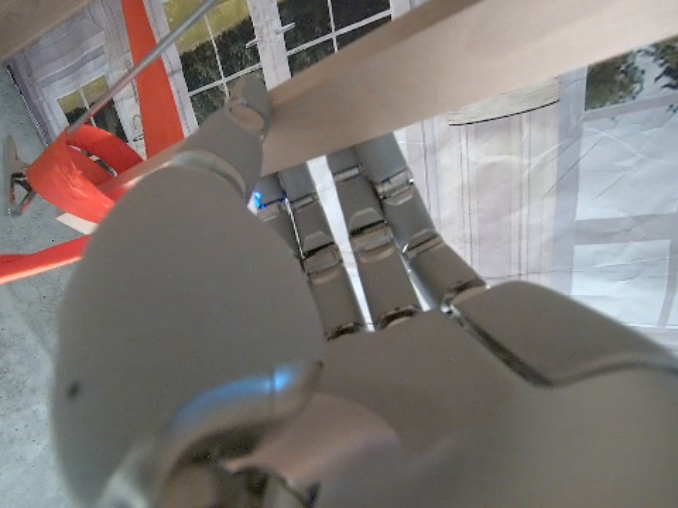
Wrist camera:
Depth reading at the stick @ (492, 52)? In cm, please.
Close to 10.3 cm.
Depth reading at the spot at (582, 210)? In cm, please.
Close to 44.1 cm.
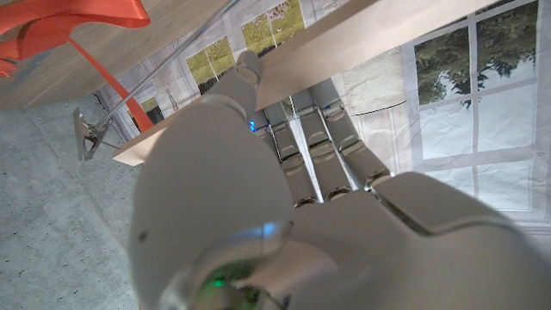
Depth reading at the stick @ (362, 35)? In cm, please.
Close to 9.8 cm.
Depth reading at the spot at (171, 91)? In cm, please.
Close to 62.0 cm.
